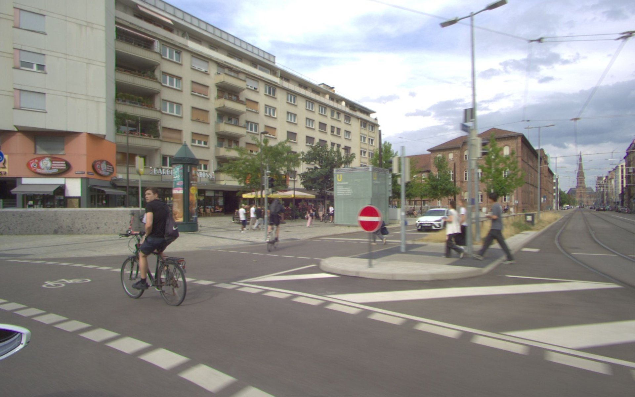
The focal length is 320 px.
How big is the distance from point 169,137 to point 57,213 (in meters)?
17.5

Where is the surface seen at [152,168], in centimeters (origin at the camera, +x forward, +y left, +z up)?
(3110, 1584, 332)

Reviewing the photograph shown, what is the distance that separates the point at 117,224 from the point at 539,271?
20171 mm

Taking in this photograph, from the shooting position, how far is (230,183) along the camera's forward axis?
38299 millimetres

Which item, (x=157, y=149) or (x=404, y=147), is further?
(x=157, y=149)

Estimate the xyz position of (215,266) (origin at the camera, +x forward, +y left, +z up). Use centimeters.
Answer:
(892, 281, -163)

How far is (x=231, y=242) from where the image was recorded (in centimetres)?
1551

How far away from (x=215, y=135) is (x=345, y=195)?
2068cm

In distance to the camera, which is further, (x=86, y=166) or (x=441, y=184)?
(x=441, y=184)

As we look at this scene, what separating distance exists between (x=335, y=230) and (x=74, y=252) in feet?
46.8

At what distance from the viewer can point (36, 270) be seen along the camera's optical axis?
8.60 metres

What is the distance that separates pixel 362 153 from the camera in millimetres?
64740

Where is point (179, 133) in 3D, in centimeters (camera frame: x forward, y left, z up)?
(3510, 1498, 734)

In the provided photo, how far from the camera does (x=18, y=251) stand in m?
12.7

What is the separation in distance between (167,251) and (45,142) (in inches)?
1086

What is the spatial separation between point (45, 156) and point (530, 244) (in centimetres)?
3199

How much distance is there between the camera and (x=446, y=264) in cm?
861

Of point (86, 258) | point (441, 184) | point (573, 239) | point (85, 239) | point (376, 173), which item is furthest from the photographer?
point (441, 184)

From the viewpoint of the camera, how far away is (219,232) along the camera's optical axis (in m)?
20.3

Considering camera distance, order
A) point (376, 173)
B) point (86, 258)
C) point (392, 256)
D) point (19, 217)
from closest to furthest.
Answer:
point (392, 256), point (86, 258), point (19, 217), point (376, 173)

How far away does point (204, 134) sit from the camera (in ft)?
123

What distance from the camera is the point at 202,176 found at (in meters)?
35.1

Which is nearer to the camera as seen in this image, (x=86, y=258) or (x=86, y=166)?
(x=86, y=258)
